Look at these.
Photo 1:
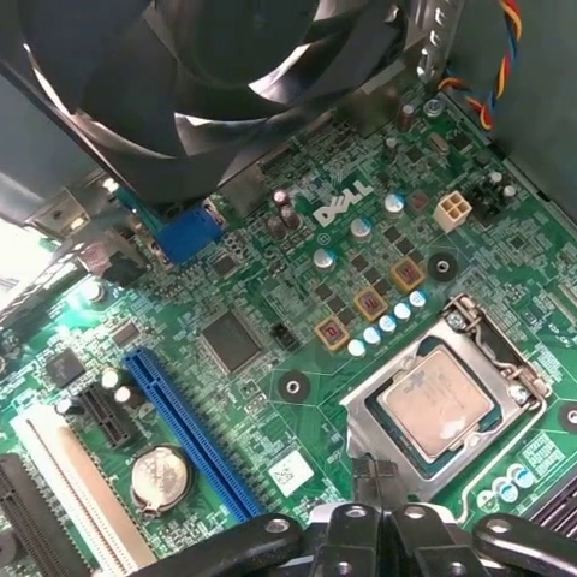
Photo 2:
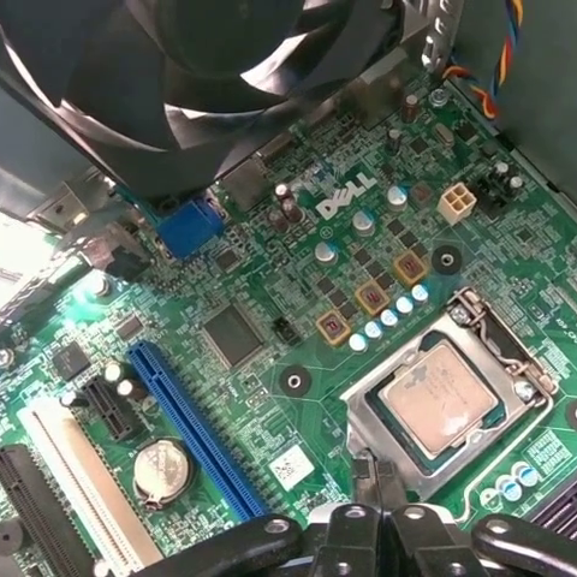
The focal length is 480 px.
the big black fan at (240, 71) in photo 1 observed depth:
10.5 cm
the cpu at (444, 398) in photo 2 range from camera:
16.4 cm
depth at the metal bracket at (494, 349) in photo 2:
17.0 cm
